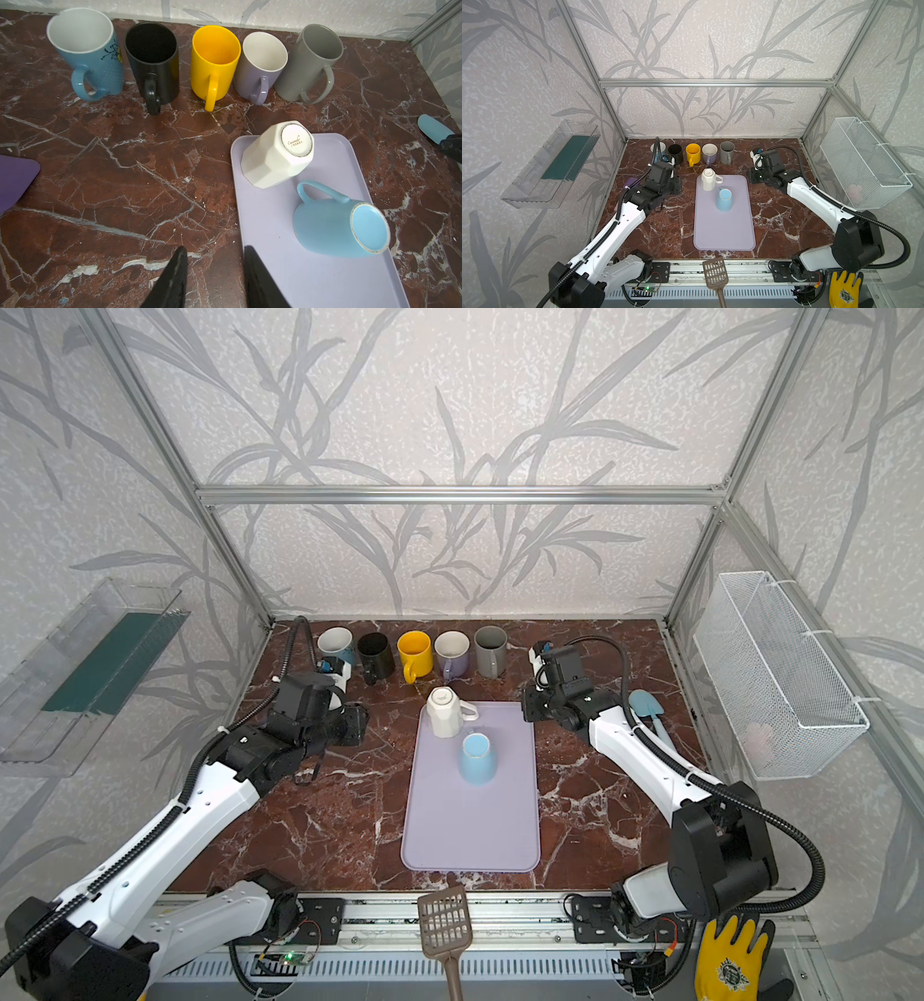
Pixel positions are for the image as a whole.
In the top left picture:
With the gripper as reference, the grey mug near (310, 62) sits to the right.
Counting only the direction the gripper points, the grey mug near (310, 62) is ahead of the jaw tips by 0.282 m.
